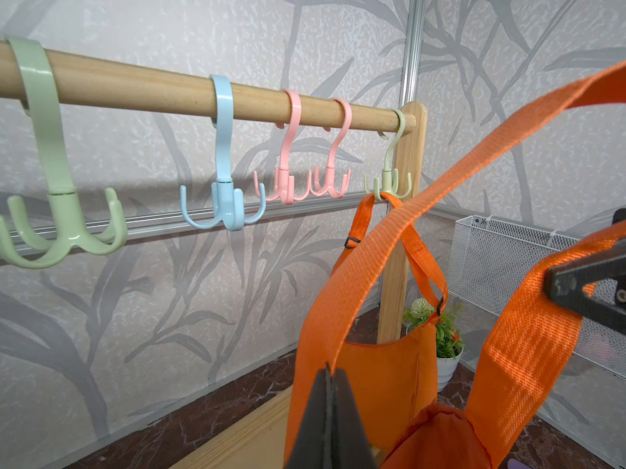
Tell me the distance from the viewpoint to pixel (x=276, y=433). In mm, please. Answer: 528 millimeters
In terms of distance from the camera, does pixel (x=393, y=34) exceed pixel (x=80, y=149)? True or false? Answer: true
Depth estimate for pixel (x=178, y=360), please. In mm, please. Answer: 606 millimeters
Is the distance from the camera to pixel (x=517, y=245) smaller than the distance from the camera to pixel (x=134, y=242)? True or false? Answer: false
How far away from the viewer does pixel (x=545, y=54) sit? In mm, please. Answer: 507 millimeters
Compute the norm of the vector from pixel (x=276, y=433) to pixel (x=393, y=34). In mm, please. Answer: 940 millimeters
